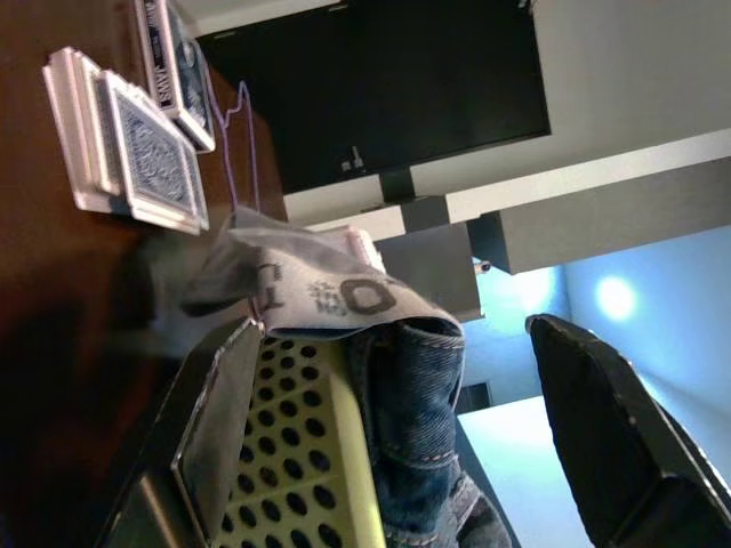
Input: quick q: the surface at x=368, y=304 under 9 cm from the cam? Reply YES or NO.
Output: NO.
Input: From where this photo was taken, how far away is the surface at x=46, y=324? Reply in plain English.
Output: Approximately 17 cm.
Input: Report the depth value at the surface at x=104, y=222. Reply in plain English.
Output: 24 cm.
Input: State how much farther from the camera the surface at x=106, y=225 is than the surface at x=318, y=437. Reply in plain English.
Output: 7 cm more distance.
